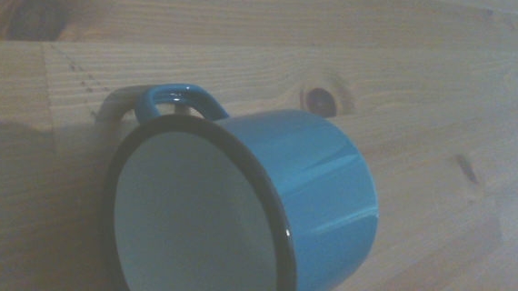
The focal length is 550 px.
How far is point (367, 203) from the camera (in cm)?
21.9
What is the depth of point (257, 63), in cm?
31.8
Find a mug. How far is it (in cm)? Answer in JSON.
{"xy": [260, 202], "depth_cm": 17.2}
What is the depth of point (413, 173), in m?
0.422
